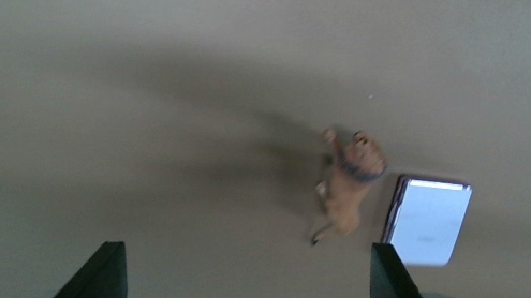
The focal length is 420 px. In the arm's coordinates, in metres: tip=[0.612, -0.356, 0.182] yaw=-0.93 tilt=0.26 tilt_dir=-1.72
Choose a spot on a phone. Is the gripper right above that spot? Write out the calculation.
Phone: pixel (428, 208)
Spot straight below the gripper: (220, 109)
Gap right in the picture ~ 0.193 m
Gap up in the picture ~ -0.110 m
Picture right, in the arm's axes = (cos(yaw), sin(yaw)) = (cos(-0.93), sin(-0.93)) = (0.598, -0.802)
Picture up, in the arm's axes = (-sin(yaw), cos(yaw)) = (0.802, 0.598)
Move = gap right * picture right + gap up * picture up = 0.193 * (0.598, -0.802) + (-0.110) * (0.802, 0.598) = (0.027, -0.221) m
Goal = tip + move = (0.612, -0.356) + (0.027, -0.221) = (0.639, -0.577) m
Distance to move = sqrt(0.027**2 + (-0.221)**2) = 0.223 m
Lined up (within 0.02 m)? 0.223 >= 0.02, so no
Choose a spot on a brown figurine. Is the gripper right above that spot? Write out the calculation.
Brown figurine: pixel (359, 163)
Spot straight below the gripper: (220, 109)
Gap right in the picture ~ 0.098 m
Gap up in the picture ~ -0.029 m
Picture right, in the arm's axes = (cos(yaw), sin(yaw)) = (cos(-0.93), sin(-0.93)) = (0.598, -0.802)
Picture up, in the arm's axes = (-sin(yaw), cos(yaw)) = (0.802, 0.598)
Move = gap right * picture right + gap up * picture up = 0.098 * (0.598, -0.802) + (-0.029) * (0.802, 0.598) = (0.035, -0.096) m
Goal = tip + move = (0.612, -0.356) + (0.035, -0.096) = (0.647, -0.452) m
Distance to move = sqrt(0.035**2 + (-0.096)**2) = 0.102 m
Lined up (within 0.02 m)? 0.102 >= 0.02, so no
